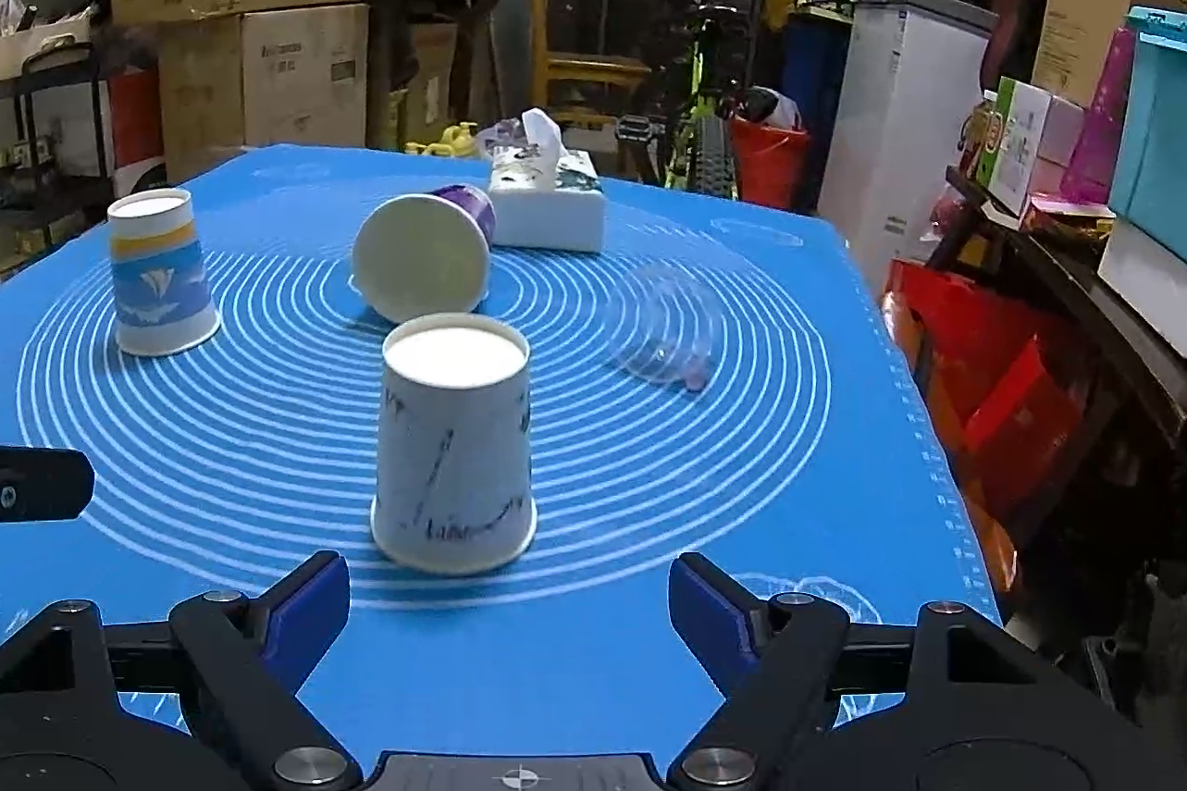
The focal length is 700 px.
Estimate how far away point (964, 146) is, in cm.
109.3
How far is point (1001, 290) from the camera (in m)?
1.084
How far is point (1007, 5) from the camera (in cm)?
90.1
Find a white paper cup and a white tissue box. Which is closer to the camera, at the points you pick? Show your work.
White paper cup: pixel (452, 505), depth ≈ 24.1 cm
White tissue box: pixel (545, 208), depth ≈ 51.2 cm
Compare the depths: 24.1 < 51.2
Closer to the camera: white paper cup
